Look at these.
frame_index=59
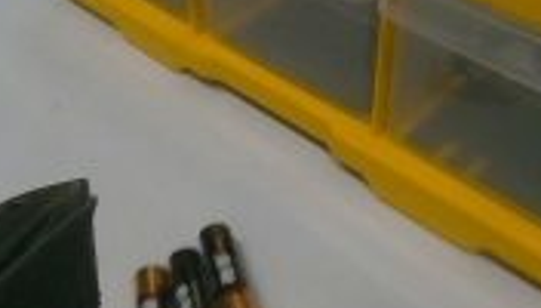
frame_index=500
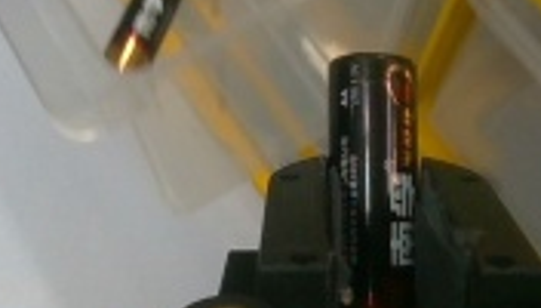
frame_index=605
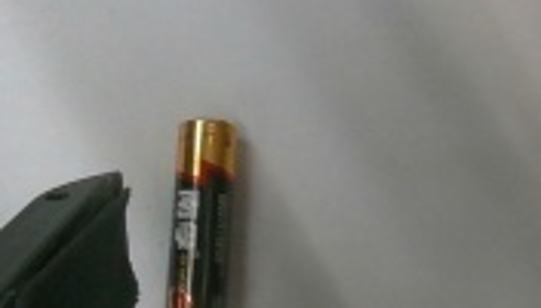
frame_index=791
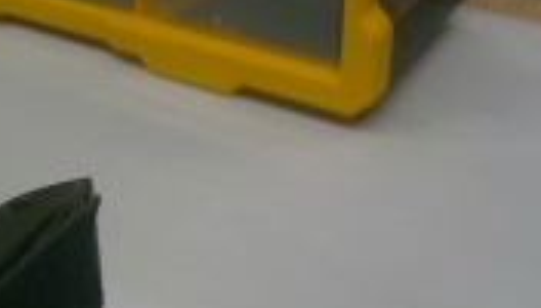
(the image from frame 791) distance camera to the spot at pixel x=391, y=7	302 mm
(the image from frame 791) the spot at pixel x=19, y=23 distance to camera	417 mm
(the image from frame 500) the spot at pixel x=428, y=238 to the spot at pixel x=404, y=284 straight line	11 mm
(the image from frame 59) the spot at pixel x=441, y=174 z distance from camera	280 mm
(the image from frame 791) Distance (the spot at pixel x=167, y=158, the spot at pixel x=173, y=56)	70 mm
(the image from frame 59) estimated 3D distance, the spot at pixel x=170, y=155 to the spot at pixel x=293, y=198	67 mm
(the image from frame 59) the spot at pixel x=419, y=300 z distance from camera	264 mm
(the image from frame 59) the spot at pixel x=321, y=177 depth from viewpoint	317 mm
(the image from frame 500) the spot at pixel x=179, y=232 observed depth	409 mm
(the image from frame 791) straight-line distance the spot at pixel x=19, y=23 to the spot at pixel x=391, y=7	237 mm
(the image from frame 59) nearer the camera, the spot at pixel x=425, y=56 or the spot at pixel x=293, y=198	the spot at pixel x=425, y=56
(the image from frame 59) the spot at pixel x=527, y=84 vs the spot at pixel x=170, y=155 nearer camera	the spot at pixel x=527, y=84
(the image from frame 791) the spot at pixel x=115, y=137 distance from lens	315 mm
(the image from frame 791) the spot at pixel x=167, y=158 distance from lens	300 mm
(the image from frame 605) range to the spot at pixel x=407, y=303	164 mm
